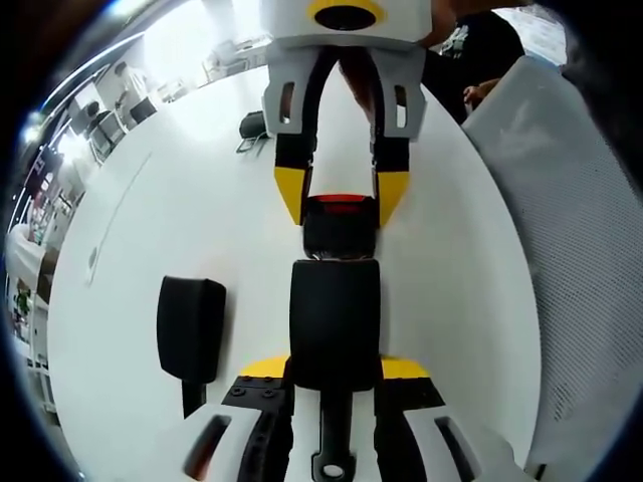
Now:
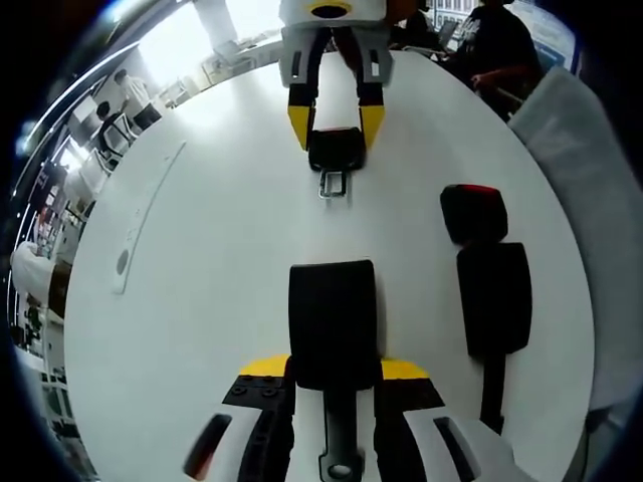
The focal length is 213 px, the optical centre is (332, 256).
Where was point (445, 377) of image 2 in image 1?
hidden
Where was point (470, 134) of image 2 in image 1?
hidden
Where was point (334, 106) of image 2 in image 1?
hidden
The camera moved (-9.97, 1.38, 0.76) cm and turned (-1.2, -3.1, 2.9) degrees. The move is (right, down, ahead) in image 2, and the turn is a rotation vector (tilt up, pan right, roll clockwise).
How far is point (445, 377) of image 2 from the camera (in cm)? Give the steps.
In image 1: hidden, so can't triangulate
Depth ≈ 10.9 cm
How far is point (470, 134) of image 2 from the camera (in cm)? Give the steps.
In image 1: hidden, so can't triangulate
Depth ≈ 19.3 cm
